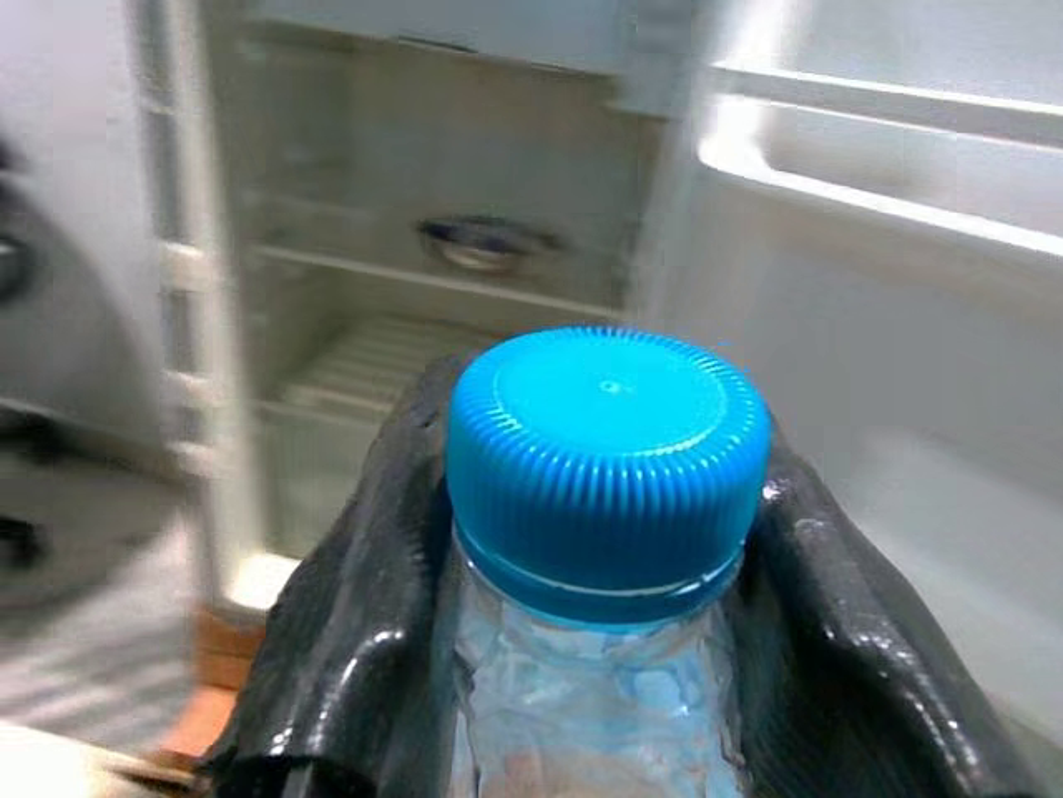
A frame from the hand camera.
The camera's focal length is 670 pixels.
I'd like to know the width of the blue cap.
3.0 centimeters.
What's the distance from my viewpoint to the blue cap?
5.9 centimeters.
